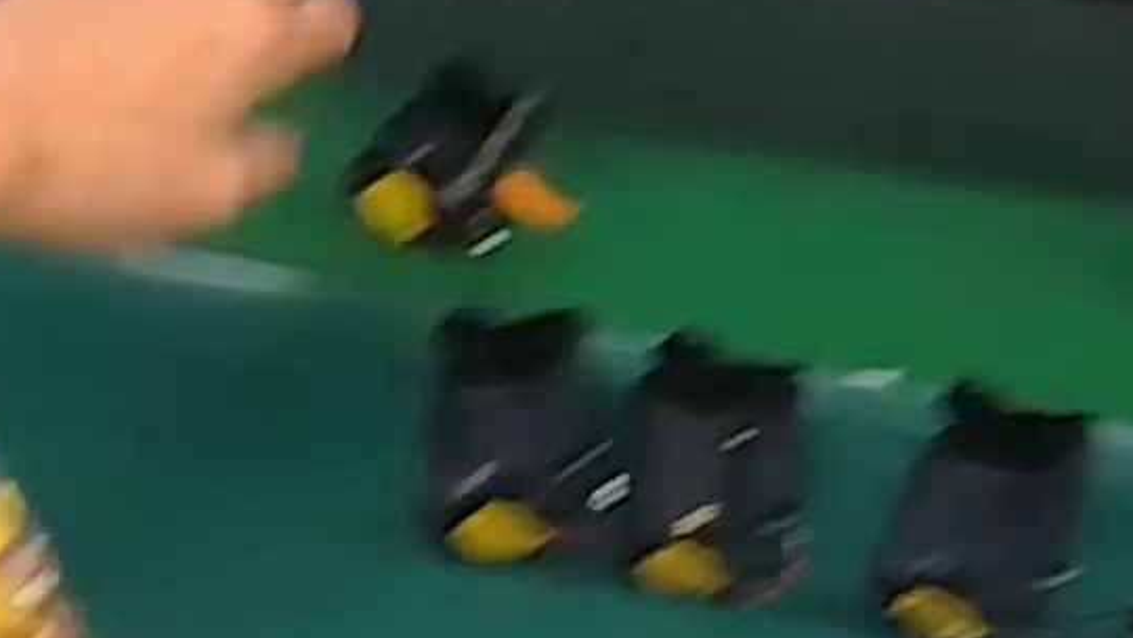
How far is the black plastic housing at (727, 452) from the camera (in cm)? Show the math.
Opposite edges: (694, 336), (694, 600)
Physical size ~ 7.9 cm
Apparent size = 600 - 336 = 264 px
Focal length ~ 1470 px
Depth = focal length * physical size / apparent size = 1470 * 7.9 / 264 = 44.0 cm
